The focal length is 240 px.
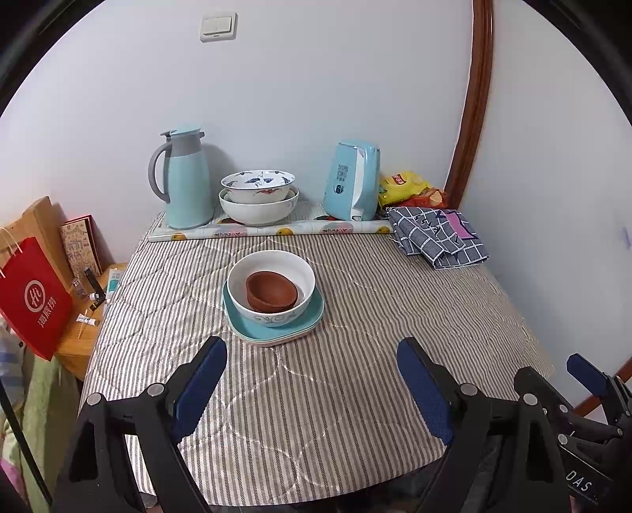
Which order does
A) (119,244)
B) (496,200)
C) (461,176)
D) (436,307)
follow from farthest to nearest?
(461,176)
(119,244)
(496,200)
(436,307)

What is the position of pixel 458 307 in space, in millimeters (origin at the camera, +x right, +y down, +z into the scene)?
(299, 68, 429)

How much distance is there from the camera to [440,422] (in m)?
0.063

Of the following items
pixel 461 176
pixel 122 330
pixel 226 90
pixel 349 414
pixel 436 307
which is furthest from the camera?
pixel 461 176

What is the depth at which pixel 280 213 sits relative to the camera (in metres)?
0.527

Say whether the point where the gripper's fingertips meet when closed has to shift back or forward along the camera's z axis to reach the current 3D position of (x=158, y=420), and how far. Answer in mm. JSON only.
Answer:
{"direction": "back", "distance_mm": 75}

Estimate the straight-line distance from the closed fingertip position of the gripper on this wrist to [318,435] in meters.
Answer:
0.196

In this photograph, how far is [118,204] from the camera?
55.8 centimetres

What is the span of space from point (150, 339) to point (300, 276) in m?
0.262

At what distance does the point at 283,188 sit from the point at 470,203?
2.188 ft

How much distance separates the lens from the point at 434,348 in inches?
13.80

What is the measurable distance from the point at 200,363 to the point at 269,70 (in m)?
0.666

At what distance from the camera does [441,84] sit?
0.515 meters

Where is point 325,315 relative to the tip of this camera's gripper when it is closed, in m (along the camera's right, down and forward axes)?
(0.022, 0.032, 0.260)

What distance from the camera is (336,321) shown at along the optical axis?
0.383 metres

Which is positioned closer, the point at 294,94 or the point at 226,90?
the point at 226,90

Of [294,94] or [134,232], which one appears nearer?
[294,94]

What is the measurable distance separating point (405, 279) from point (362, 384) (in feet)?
0.843

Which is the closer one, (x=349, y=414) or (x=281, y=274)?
(x=349, y=414)

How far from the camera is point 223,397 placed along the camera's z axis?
0.873 feet

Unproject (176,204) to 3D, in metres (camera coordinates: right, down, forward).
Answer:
(-0.318, -0.163, 0.490)

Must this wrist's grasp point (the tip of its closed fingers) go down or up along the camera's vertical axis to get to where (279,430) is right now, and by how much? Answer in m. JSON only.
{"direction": "down", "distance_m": 0.152}

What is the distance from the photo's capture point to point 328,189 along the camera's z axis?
0.604 meters

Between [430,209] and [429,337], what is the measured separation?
37.1 centimetres

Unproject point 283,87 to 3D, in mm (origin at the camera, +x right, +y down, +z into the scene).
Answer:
(-74, -484, 487)

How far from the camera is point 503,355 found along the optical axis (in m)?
0.340

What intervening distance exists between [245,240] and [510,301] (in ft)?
2.206
